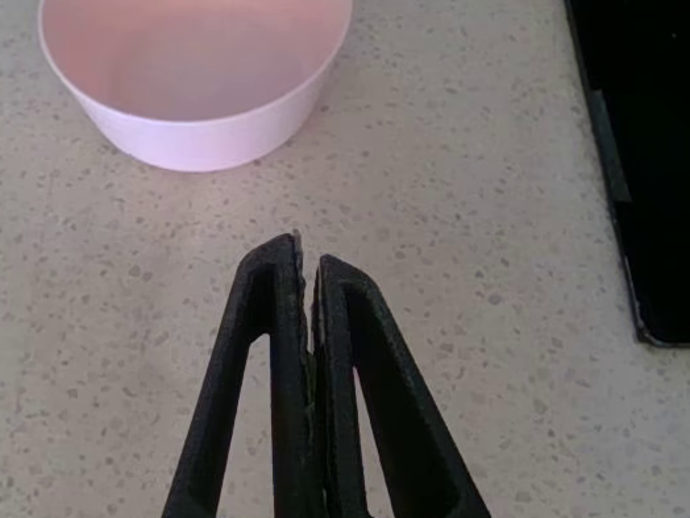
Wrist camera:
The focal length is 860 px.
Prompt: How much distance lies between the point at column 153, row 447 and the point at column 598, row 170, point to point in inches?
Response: 8.2

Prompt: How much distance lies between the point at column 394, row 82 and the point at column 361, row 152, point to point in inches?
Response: 1.7

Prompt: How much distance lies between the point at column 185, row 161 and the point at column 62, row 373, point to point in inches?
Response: 3.8

